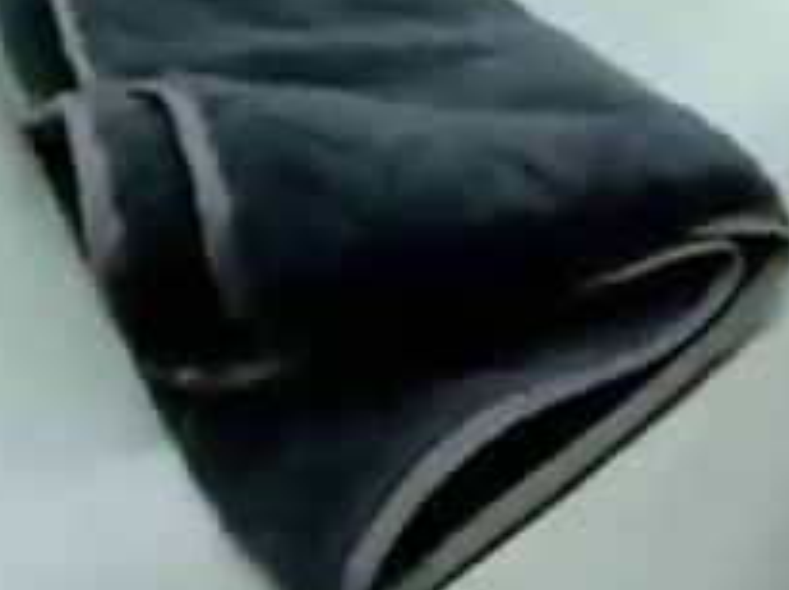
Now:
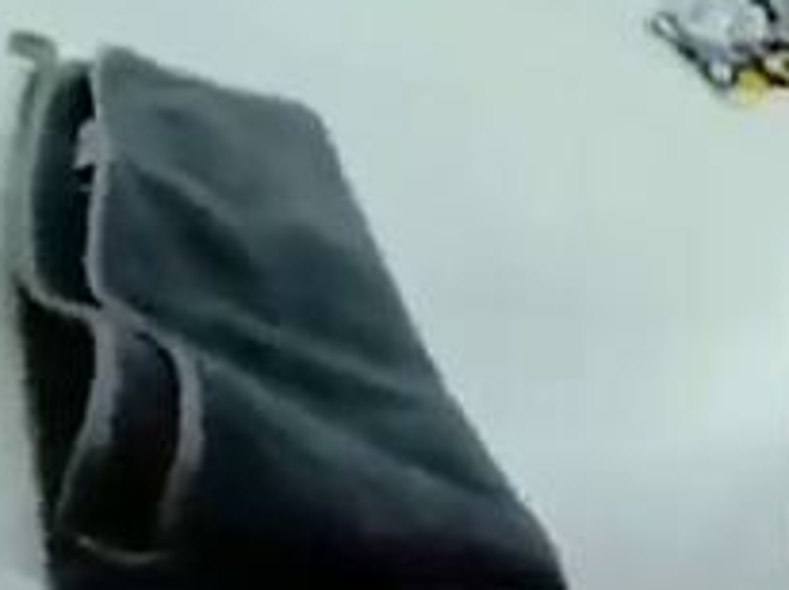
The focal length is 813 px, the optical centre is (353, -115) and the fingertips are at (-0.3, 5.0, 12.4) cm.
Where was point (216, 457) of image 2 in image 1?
[261, 198]
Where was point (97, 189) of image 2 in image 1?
out of view
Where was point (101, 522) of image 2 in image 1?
[174, 340]
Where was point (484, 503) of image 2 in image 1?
[633, 122]
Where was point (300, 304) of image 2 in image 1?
out of view
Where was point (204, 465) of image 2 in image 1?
[243, 212]
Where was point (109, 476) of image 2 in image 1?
[139, 272]
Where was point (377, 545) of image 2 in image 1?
[517, 228]
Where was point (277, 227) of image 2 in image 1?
out of view
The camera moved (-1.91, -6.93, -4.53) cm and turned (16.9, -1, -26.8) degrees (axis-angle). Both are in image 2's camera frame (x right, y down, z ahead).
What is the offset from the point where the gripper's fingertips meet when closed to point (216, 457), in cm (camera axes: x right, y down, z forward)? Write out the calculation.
Same point in image 1: (261, 198)
Lens distortion: too large to triangulate
Estimated depth ≈ 18.9 cm
Right of the camera ≈ -4.0 cm
Down from the camera ≈ 16.4 cm
Offset = (right, down, depth) - fingertips = (-4.0, 16.4, 18.9) - (-0.3, 5.0, 12.4) = (-3.7, 11.4, 6.5) cm
Would closing now pinch that exact spot? no
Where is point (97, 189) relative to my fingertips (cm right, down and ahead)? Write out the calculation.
Same point in image 1: out of view, so can't triangulate
Estimated depth ≈ 32.0 cm
Right of the camera ≈ -11.0 cm
Down from the camera ≈ 13.1 cm
Offset = (right, down, depth) - fingertips = (-11.0, 13.1, 32.0) - (-0.3, 5.0, 12.4) = (-10.7, 8.1, 19.6) cm
Would closing now pinch that exact spot? no
